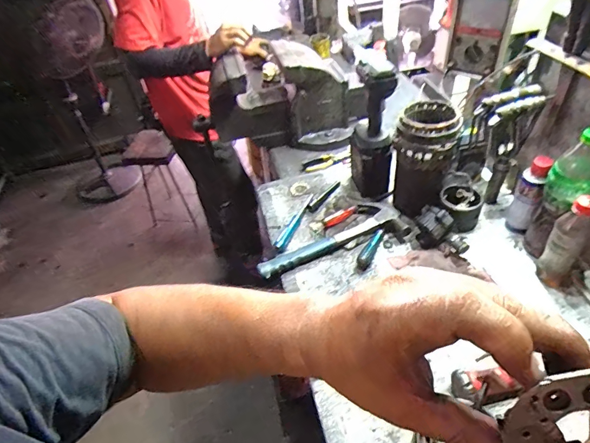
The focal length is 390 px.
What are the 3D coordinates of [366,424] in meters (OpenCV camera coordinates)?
(0.109, 0.310, 0.603)

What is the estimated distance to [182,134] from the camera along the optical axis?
1405 millimetres

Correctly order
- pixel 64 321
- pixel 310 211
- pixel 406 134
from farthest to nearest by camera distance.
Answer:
pixel 310 211
pixel 406 134
pixel 64 321

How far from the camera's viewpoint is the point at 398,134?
0.817 metres

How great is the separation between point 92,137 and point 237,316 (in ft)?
7.631

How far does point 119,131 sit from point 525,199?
2.116m

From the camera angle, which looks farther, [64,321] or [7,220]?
[7,220]

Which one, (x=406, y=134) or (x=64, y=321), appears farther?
(x=406, y=134)

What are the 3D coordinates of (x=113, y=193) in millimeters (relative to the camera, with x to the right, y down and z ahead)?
(-1071, -168, 2324)

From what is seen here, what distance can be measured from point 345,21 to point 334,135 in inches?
34.25

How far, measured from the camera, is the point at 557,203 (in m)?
0.706

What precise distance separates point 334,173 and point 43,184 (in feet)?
6.624

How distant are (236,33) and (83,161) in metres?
1.643

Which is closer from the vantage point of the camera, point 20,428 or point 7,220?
point 20,428

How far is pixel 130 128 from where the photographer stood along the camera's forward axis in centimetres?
222.0

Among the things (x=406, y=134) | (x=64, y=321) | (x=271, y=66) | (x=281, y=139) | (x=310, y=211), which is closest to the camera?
(x=64, y=321)

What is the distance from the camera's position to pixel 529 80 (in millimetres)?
789

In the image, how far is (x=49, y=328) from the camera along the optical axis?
0.298m

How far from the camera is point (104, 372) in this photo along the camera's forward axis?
30.3 cm

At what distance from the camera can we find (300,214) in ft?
3.136

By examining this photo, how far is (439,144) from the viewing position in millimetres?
774

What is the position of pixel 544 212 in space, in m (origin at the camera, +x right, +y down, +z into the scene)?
(0.476, -0.018, 0.751)

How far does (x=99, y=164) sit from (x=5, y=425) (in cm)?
234.8
